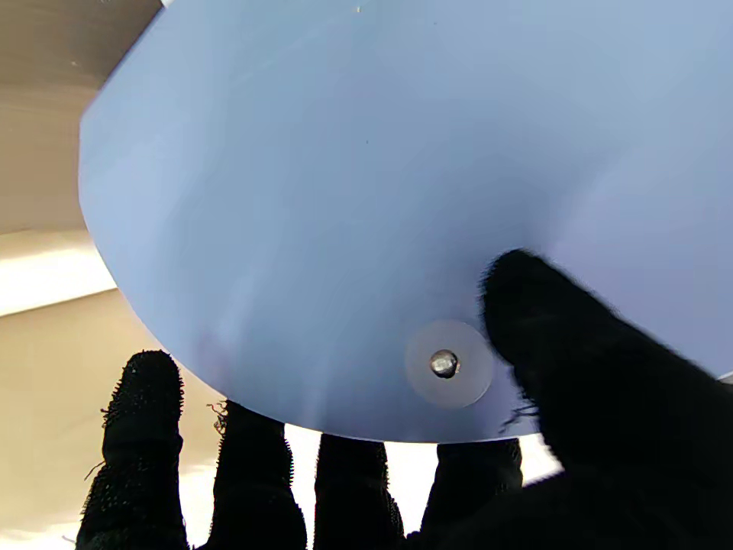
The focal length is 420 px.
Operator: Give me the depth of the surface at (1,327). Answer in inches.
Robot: about 15.0 in
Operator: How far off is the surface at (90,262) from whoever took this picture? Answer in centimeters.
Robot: about 43.5 cm
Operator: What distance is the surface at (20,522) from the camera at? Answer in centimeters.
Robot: about 34.7 cm
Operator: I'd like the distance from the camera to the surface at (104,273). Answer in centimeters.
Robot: about 44.1 cm
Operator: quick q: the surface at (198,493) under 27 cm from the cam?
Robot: no
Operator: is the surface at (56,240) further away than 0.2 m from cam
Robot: yes
